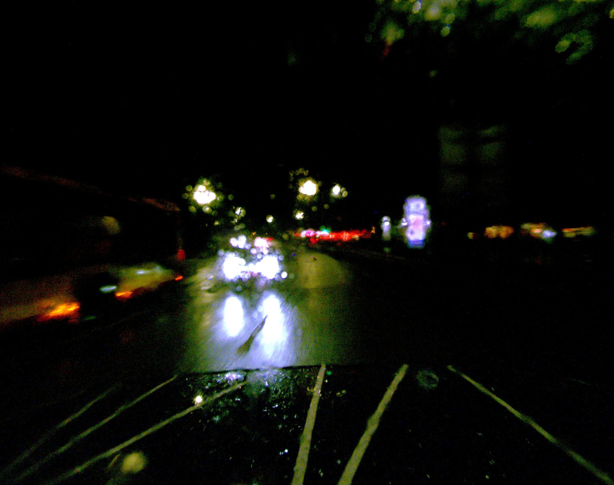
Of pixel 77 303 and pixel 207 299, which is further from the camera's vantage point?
pixel 207 299

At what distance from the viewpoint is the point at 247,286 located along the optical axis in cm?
909

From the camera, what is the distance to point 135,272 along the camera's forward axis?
21.8ft

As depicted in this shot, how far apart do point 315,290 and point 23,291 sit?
6.48 meters

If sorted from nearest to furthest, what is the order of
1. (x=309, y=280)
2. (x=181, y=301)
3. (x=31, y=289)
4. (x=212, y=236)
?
(x=31, y=289)
(x=181, y=301)
(x=309, y=280)
(x=212, y=236)

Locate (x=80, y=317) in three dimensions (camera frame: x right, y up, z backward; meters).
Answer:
(-4.51, -1.49, -5.24)

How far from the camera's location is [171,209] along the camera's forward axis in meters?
8.41

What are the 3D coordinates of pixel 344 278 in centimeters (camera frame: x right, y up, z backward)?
(162, -154, -1040)

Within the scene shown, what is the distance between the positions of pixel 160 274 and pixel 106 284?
1.76m

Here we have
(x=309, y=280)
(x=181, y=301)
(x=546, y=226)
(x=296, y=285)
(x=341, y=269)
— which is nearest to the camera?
(x=181, y=301)

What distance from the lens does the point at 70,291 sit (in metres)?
5.00

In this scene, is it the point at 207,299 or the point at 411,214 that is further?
the point at 411,214

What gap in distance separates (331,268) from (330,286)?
5.26 meters

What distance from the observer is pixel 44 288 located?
4.57 meters

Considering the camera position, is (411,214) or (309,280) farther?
(411,214)

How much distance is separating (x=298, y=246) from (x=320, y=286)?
4116 centimetres

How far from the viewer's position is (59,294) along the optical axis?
4.81 meters

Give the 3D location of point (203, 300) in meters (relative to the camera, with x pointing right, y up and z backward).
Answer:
(-3.29, -1.85, -8.12)

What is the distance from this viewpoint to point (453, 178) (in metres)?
8.03

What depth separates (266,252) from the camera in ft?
37.0

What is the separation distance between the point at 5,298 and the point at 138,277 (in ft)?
8.87

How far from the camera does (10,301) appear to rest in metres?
4.10

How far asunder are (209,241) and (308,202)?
38.8 m
